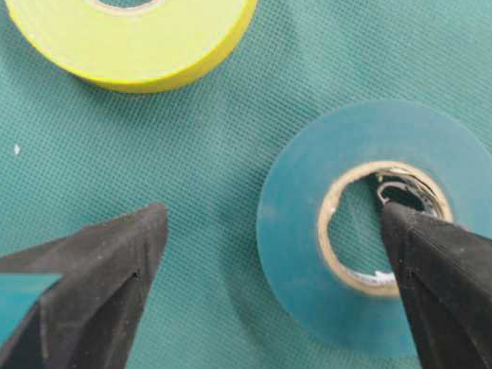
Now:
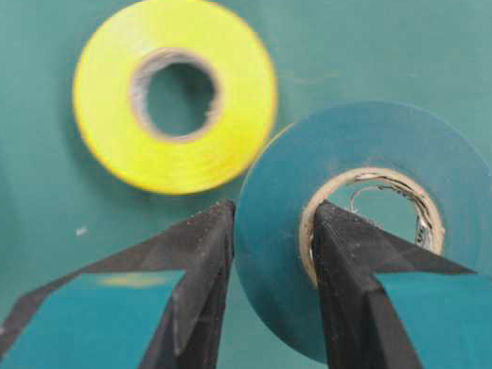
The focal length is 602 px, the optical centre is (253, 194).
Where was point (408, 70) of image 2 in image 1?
out of view
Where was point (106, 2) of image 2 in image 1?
out of view
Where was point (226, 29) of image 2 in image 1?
out of view
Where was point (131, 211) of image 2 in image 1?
[75, 120]
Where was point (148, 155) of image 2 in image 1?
[86, 34]
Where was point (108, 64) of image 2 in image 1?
out of view
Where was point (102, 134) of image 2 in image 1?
[25, 9]
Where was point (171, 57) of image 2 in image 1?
out of view
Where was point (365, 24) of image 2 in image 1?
out of view
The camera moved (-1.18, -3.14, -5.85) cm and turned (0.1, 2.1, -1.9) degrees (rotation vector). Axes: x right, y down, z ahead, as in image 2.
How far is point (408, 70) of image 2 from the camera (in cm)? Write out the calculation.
Same point in image 1: out of view, so can't triangulate
Estimated depth ≈ 24.3 cm
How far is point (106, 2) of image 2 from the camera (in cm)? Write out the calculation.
Same point in image 1: out of view, so can't triangulate
Estimated depth ≈ 24.2 cm
